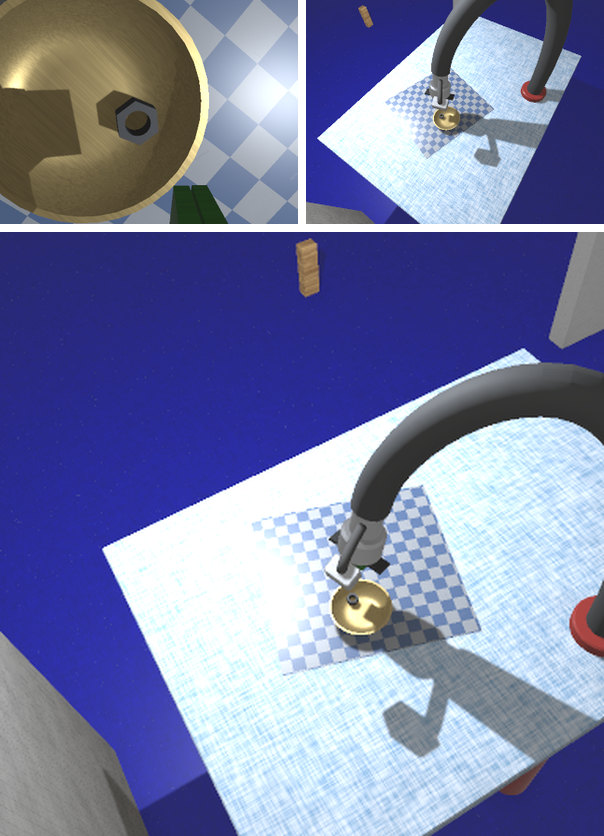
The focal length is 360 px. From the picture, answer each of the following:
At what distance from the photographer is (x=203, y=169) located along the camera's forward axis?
16.9 centimetres

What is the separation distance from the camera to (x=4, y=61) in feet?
0.434

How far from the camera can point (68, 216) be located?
5.48 inches

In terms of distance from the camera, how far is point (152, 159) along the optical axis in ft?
0.496

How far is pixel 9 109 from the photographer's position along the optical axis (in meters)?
0.141

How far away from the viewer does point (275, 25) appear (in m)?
0.158

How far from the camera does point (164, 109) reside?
15.0cm

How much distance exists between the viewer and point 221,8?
15.2 cm

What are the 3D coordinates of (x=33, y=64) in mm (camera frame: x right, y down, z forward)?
(-46, -19, 140)

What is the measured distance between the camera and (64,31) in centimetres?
13.8

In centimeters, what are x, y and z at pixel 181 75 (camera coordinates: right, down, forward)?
(1.2, -1.4, 14.1)

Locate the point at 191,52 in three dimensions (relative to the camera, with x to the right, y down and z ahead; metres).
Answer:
(0.015, -0.021, 0.131)
